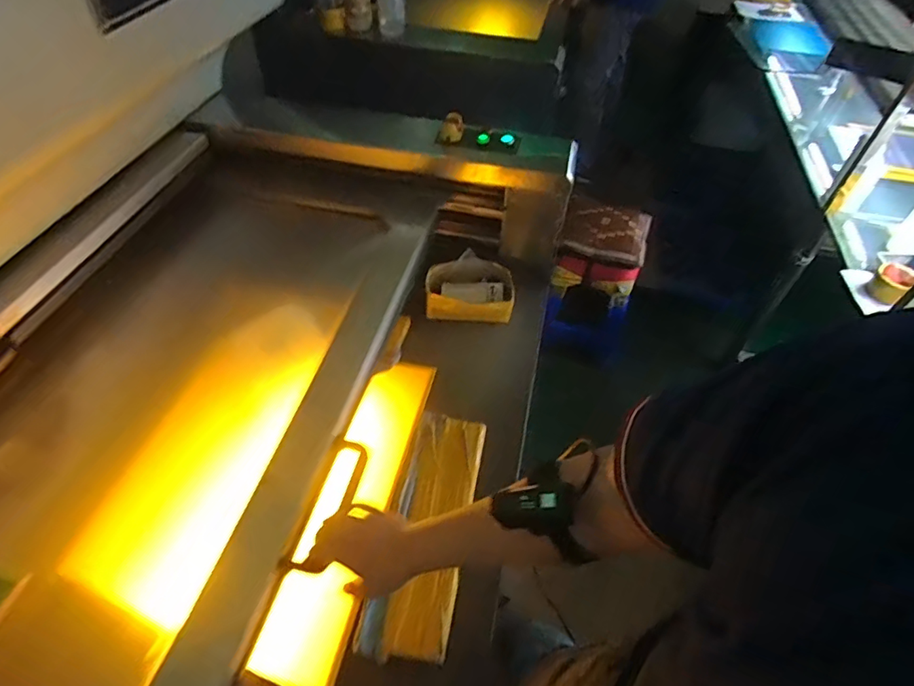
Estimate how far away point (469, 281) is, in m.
1.153
